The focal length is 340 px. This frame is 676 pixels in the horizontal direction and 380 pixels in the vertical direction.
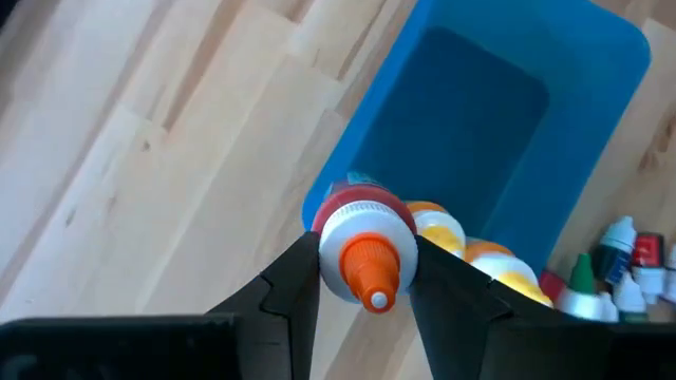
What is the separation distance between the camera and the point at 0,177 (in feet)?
0.798

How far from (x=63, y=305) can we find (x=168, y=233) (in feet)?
0.290

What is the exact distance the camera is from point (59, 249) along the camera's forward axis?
0.242 m

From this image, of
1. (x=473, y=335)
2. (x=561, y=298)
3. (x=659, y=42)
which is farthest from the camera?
(x=659, y=42)

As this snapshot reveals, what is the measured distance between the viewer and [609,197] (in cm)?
25.2

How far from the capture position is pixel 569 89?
0.247m

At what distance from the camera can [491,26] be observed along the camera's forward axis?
0.251 m

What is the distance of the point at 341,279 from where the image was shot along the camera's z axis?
9.1 cm

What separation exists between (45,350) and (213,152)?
0.748ft

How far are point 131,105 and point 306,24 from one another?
0.142m

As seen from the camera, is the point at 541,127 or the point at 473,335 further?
the point at 541,127

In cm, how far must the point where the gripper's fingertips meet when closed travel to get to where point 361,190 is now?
2.0

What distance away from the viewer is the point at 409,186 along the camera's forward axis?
0.246 meters

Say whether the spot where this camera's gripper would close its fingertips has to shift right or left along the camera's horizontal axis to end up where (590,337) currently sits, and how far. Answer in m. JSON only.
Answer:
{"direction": "right", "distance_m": 0.020}

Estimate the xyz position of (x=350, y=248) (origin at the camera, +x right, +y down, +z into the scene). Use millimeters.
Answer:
(3, 15, 90)

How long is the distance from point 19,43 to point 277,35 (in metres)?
0.188

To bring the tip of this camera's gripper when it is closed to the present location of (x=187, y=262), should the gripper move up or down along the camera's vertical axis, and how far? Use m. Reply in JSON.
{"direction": "down", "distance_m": 0.031}

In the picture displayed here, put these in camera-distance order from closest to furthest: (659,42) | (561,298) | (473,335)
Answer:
(473,335) < (561,298) < (659,42)

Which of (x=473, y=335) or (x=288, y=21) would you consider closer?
(x=473, y=335)

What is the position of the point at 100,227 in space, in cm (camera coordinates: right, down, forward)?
(-17.2, 2.5, 24.3)

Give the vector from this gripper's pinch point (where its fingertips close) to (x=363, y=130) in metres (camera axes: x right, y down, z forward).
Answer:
(0.007, -0.063, 0.136)

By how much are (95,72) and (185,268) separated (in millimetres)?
159

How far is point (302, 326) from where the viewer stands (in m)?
0.072

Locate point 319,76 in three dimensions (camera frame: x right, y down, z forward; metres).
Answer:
(-0.015, -0.086, 0.253)

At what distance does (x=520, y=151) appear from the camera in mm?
250

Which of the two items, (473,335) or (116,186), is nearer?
(473,335)

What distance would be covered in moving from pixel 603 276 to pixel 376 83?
0.685ft
